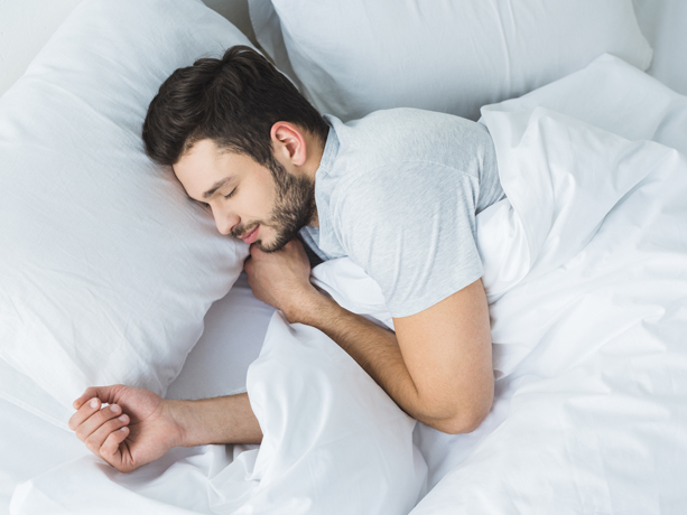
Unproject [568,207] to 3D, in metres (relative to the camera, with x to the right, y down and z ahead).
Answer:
(0.35, -0.08, 0.82)

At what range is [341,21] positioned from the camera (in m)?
1.04

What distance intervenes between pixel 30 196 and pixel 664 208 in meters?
0.97

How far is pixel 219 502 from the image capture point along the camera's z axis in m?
0.73

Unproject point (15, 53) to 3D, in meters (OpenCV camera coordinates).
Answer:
(-0.57, -0.36, 0.95)

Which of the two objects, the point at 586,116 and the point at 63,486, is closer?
the point at 63,486

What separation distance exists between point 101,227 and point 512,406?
27.2 inches

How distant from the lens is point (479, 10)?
1.10m

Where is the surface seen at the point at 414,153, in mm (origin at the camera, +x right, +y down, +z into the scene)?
(114, -167, 856)

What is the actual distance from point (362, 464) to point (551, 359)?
355 mm

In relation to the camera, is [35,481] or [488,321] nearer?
[35,481]

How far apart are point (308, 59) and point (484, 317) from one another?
662 mm

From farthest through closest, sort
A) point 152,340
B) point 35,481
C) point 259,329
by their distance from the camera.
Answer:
point 259,329
point 152,340
point 35,481

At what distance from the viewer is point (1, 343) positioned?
74 centimetres

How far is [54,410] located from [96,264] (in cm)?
23

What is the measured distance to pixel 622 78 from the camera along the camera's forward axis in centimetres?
113

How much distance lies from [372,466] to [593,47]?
1.01m

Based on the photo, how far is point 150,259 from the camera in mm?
852

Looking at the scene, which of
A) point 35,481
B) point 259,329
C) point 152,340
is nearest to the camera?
point 35,481

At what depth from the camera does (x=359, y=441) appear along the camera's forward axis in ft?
2.56

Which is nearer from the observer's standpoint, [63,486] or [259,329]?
[63,486]

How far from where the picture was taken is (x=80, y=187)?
32.4 inches

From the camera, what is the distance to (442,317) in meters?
0.83
